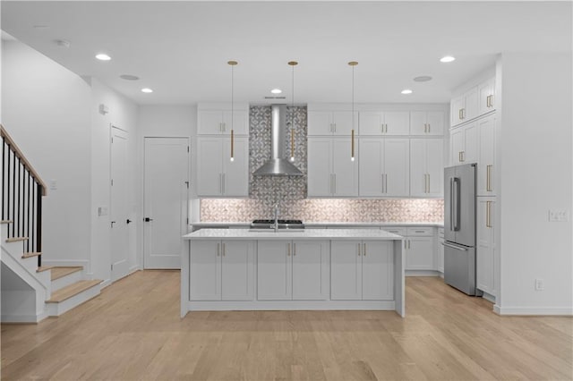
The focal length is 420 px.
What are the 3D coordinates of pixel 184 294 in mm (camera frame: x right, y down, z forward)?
(-1141, 1171, 4730)

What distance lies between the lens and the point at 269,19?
3820 mm

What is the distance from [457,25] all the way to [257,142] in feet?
14.2

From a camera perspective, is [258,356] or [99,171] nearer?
[258,356]

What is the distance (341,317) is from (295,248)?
92 cm

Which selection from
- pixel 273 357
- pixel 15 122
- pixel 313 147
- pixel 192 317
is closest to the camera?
pixel 273 357

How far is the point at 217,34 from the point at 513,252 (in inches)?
157

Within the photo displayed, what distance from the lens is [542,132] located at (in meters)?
4.77

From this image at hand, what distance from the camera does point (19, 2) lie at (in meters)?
3.48

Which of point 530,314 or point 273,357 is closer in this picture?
point 273,357

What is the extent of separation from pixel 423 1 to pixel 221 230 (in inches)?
138

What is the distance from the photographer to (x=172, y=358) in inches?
136

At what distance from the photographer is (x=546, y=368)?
10.7ft

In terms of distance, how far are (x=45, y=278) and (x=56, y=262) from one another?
111 cm

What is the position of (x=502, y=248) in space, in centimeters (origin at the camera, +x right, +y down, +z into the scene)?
(244, 65, 476)

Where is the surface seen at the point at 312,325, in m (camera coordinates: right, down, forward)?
(0.27, 1.39, 4.35)

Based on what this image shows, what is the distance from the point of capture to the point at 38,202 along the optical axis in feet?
15.6

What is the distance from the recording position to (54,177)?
18.7 ft

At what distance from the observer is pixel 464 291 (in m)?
5.77

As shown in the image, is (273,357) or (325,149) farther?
(325,149)

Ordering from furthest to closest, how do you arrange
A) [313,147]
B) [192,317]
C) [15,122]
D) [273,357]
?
[313,147], [15,122], [192,317], [273,357]

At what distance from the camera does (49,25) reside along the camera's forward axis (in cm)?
398

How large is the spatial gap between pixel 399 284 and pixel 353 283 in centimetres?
52
